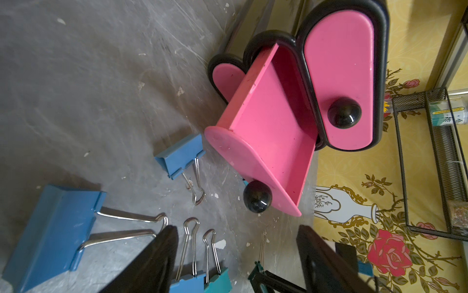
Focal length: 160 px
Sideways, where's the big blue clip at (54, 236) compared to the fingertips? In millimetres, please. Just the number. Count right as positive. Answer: -109
